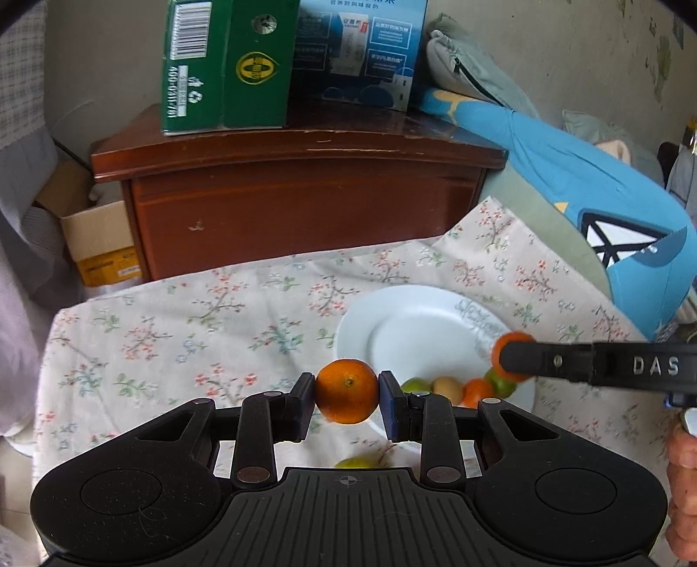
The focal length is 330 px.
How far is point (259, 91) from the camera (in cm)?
23.3
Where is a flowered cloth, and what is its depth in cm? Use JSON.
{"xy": [231, 333], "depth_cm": 30.0}
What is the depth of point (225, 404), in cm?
24.6
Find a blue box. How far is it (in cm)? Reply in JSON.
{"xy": [356, 50], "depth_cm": 42.2}
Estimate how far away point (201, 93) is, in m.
0.216
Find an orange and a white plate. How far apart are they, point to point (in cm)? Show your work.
Orange: at (347, 394), depth: about 14.0 cm
White plate: at (422, 331), depth: about 33.7 cm
Offset across the image: about 7.8 cm
Depth offset = 33.7 - 14.0 = 19.7 cm
Total distance = sqrt(offset across the image^2 + depth offset^2) = sqrt(7.8^2 + 19.7^2) = 21.2 cm
